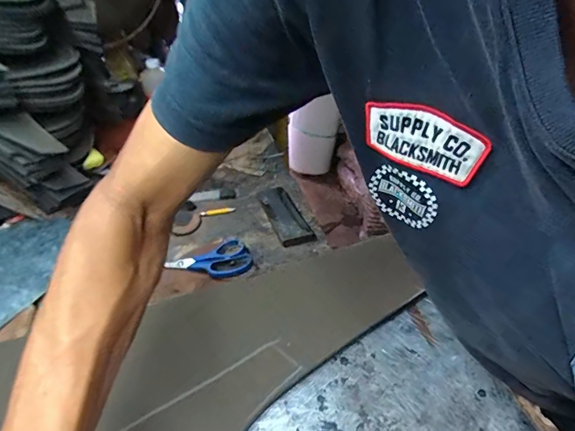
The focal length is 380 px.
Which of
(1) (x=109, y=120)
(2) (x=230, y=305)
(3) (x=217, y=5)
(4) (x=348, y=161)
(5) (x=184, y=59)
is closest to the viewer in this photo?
(3) (x=217, y=5)

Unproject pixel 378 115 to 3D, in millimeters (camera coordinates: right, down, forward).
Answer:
(61, -67, 257)

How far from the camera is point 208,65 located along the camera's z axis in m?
0.251

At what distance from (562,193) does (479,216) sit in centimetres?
7.3

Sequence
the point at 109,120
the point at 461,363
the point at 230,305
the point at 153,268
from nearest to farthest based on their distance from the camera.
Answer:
the point at 153,268, the point at 461,363, the point at 230,305, the point at 109,120

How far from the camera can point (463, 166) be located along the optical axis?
249 mm

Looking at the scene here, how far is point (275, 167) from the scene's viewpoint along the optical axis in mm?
792

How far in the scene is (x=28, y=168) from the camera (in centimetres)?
62.0

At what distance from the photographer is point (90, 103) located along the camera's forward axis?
78.5 centimetres

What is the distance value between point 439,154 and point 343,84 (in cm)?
7.8

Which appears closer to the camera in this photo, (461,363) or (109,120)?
(461,363)

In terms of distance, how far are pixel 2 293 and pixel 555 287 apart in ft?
2.121

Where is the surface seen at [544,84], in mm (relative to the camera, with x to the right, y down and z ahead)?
(109, -56, 163)

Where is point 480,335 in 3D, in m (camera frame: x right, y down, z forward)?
(0.163, 0.101, 0.324)

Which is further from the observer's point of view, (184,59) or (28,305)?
(28,305)

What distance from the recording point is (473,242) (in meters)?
0.275

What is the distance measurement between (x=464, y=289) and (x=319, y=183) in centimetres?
192.8

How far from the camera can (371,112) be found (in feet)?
0.849

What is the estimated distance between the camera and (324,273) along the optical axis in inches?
20.61

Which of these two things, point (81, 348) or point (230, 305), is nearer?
point (81, 348)

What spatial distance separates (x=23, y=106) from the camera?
627 mm

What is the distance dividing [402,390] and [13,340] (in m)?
0.469

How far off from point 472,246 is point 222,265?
373mm
